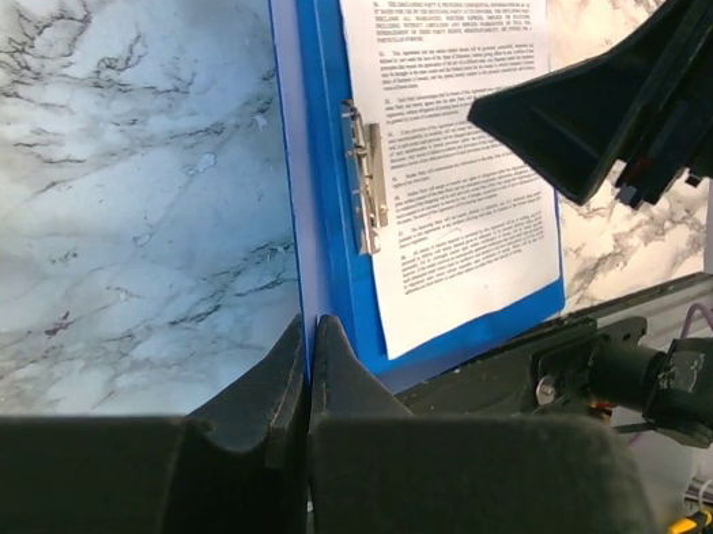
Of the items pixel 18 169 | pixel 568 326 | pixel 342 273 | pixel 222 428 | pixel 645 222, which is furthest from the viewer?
pixel 645 222

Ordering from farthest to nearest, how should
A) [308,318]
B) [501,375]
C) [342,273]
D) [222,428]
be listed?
[501,375]
[342,273]
[308,318]
[222,428]

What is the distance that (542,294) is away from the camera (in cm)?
48.3

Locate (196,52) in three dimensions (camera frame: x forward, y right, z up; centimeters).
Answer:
(27.8, -8.5, 11.4)

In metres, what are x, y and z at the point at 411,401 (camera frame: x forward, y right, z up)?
(0.405, 0.041, -0.102)

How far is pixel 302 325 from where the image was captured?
127 mm

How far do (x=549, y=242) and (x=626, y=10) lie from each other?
25.1cm

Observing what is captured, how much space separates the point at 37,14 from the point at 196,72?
0.249ft

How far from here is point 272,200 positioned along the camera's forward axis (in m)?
0.32

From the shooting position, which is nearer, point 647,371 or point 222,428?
point 222,428

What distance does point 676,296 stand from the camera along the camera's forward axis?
2.126ft

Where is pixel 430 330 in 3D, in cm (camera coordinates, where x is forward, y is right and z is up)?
(40.3, 5.5, -4.8)

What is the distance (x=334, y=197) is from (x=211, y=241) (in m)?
0.09

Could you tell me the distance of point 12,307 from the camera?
24.3cm

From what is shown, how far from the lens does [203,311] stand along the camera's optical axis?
0.983ft

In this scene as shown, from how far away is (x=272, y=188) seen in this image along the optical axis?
0.32 metres

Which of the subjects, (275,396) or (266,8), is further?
(266,8)

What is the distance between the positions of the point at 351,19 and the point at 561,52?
9.02 inches

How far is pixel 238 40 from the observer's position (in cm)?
29.1

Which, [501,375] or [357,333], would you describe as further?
[501,375]

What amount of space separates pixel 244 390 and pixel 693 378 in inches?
18.64

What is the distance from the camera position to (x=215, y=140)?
11.45 inches

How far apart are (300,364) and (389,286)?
0.896 feet
